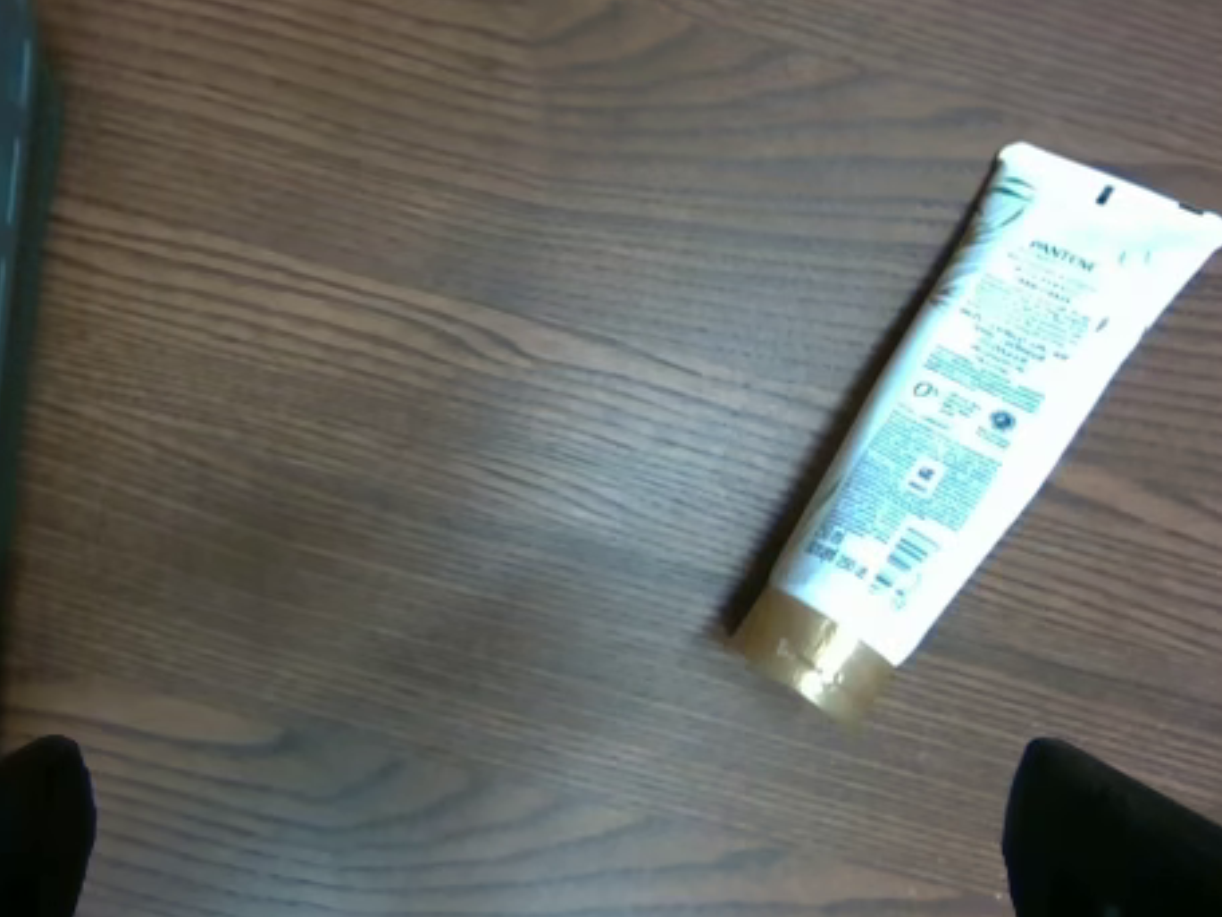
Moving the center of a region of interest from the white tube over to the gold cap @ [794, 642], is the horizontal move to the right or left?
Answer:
left
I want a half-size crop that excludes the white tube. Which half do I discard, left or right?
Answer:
right
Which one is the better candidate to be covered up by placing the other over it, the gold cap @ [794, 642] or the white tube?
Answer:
the gold cap
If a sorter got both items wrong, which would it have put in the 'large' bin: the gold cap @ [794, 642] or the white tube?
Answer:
the gold cap
